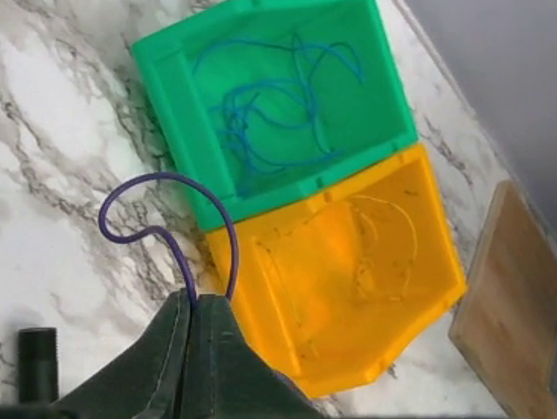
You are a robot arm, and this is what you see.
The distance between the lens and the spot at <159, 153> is 38cm.
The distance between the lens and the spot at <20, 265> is 30cm.
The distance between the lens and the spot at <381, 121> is 46cm.
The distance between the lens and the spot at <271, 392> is 8cm.
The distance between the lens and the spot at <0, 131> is 31cm.
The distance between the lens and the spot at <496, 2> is 61cm.
